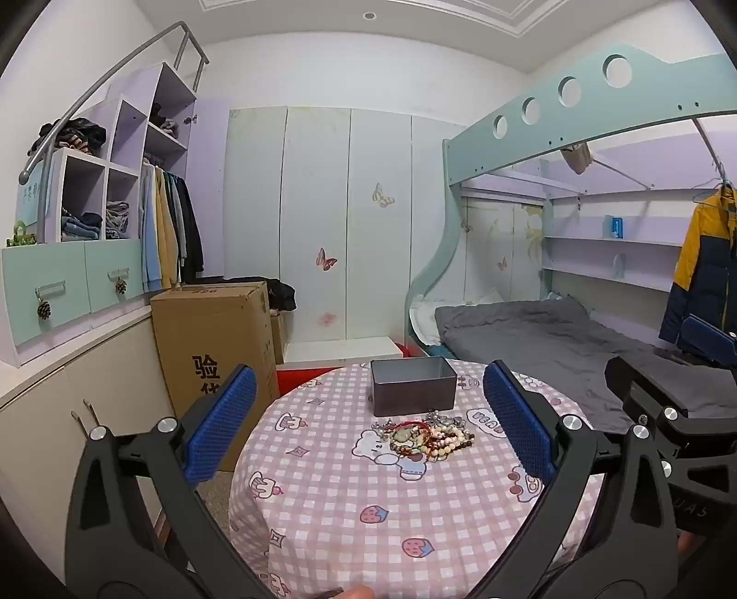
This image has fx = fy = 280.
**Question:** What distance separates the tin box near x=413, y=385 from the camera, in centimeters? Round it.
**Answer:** approximately 43 cm

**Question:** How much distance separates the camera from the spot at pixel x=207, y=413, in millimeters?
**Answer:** approximately 73 mm

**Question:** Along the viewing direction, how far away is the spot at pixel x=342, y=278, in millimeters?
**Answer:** approximately 1676 mm

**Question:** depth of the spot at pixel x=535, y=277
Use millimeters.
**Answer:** approximately 1925 mm

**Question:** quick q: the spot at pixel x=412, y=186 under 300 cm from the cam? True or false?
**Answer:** true

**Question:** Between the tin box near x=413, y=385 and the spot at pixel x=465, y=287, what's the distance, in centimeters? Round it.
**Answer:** approximately 151 cm

